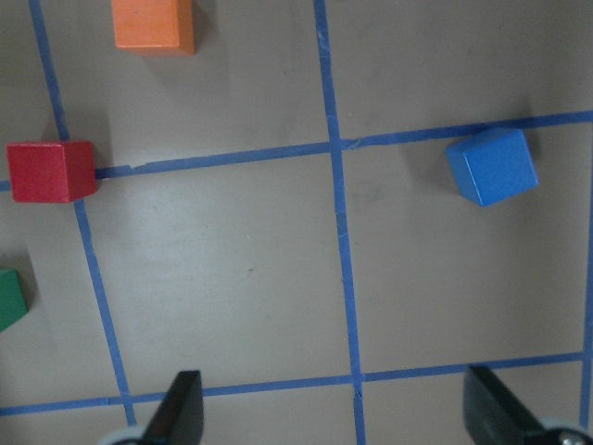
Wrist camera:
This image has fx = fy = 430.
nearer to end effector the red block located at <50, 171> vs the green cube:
The red block
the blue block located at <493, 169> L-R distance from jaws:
Right 0.14 meters
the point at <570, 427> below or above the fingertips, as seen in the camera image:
Below
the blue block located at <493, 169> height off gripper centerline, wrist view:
Up 0.08 meters
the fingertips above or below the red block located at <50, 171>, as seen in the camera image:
Below
